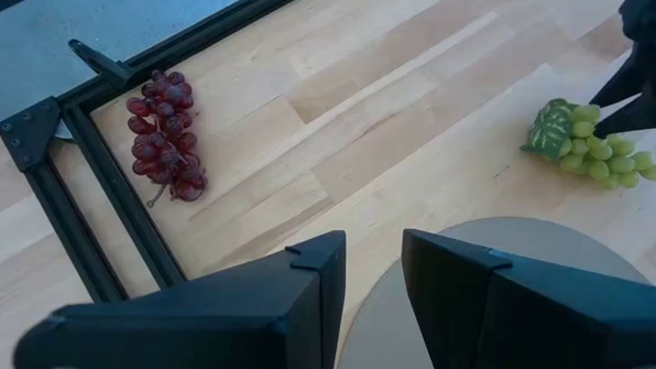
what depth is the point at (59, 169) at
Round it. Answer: Relative to the camera, the point at (59, 169) sits at a depth of 37 centimeters.
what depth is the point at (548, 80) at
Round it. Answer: Relative to the camera, the point at (548, 80) sits at a depth of 43 centimeters.
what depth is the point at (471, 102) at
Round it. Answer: Relative to the camera, the point at (471, 102) sits at a depth of 41 centimeters.
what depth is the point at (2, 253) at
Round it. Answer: Relative to the camera, the point at (2, 253) sits at a depth of 35 centimeters.
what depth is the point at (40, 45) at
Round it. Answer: Relative to the camera, the point at (40, 45) sits at a depth of 133 centimeters.
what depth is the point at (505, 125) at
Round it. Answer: Relative to the camera, the point at (505, 125) sits at a depth of 41 centimeters.
